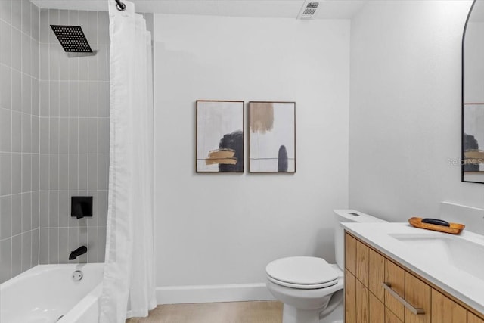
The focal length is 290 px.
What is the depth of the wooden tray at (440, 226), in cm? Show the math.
Edges: (408, 220), (463, 230)
Real span ~ 24.3 cm
Apparent span = sqrt((463 - 408)**2 + (230 - 220)**2) = 56 px
Distance from the camera = focal length * real span / apparent span = 290 * 24.3 / 56 = 125.8 cm
